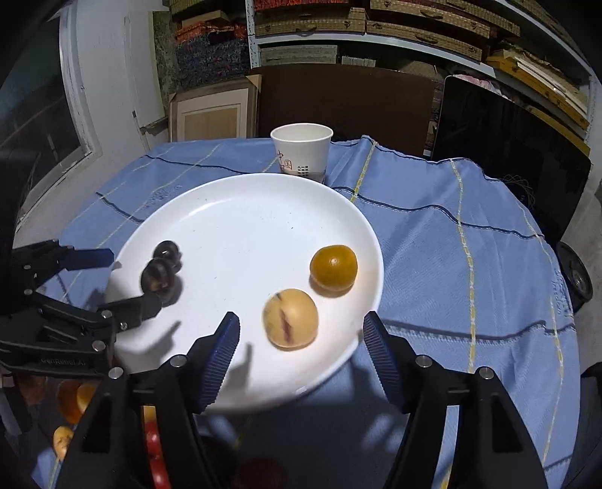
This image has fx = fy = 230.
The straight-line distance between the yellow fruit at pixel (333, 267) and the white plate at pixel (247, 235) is 11.1 cm.
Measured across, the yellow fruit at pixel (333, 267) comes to 3.6 cm.
